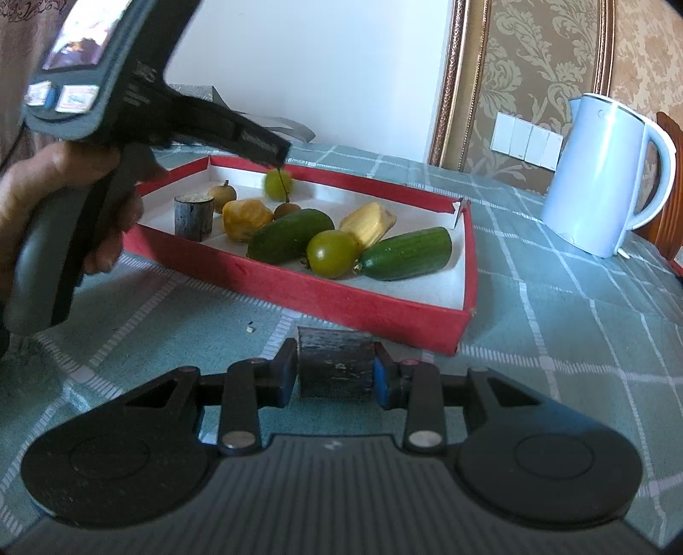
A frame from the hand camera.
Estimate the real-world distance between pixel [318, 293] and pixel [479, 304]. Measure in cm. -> Going straight from pixel [318, 293] to pixel [479, 304] covers 13.2 cm.
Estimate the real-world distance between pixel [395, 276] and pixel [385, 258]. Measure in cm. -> Going straight from pixel [395, 276] to pixel [385, 258] covers 1.6 cm.
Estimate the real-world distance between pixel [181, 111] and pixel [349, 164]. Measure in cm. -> Going straight from pixel [181, 111] to pixel [349, 164] covers 39.1 cm.
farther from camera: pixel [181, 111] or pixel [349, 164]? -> Of pixel [181, 111] and pixel [349, 164], the one with the larger depth is pixel [349, 164].
